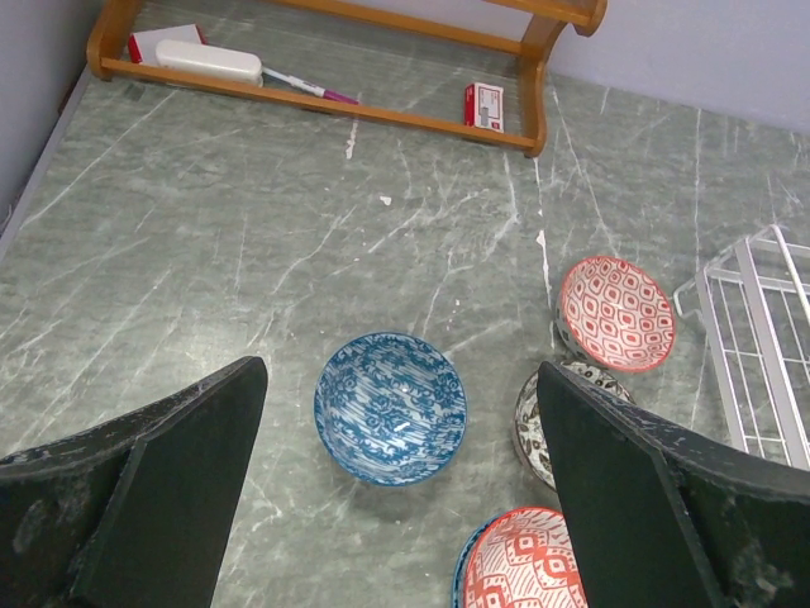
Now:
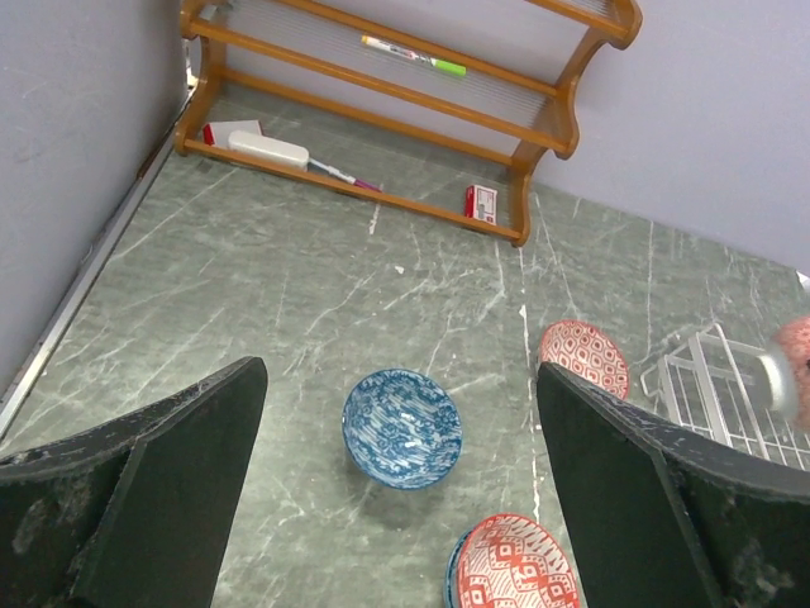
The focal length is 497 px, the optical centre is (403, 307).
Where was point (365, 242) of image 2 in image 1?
[341, 170]
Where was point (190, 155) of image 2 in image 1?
[115, 78]
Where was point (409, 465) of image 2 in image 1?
[406, 445]
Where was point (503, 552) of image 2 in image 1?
[523, 545]
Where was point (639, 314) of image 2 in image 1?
[685, 229]
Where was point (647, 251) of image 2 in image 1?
[693, 148]
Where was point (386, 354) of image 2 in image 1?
[373, 308]
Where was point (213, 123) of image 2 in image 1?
[138, 34]
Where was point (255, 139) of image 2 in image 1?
[191, 50]
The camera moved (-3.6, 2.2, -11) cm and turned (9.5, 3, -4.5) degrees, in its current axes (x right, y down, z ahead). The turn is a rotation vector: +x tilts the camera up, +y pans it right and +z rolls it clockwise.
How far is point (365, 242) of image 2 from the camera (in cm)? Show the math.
Same point in image 1: (341, 170)
Lens distortion: small
Without the rotation = (341, 170) rotated by (-9.5, -3, 4.5) degrees = (324, 250)
Shift in x = 324 - 365 = -41 px
Pixels from centre = 324 - 403 = -79 px
Depth = (focal length * move right - pixels from centre * move ahead) / shift = (497 * (-3.6) - (-79) * (-11)) / (-41) = (-1789.2 - 869) / (-41) = -2658.2 / (-41) = 64.8 cm
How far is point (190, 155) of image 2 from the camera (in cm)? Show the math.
Same point in image 1: (115, 78)
Lens distortion: small
Without the rotation = (115, 78) rotated by (-9.5, -3, 4.5) degrees = (114, 145)
Shift in x = 114 - 190 = -76 px
Pixels from centre = 114 - 403 = -289 px
Depth = (focal length * move right - pixels from centre * move ahead) / shift = (497 * (-3.6) - (-289) * (-11)) / (-76) = (-1789.2 - 3179) / (-76) = -4968.2 / (-76) = 65.4 cm
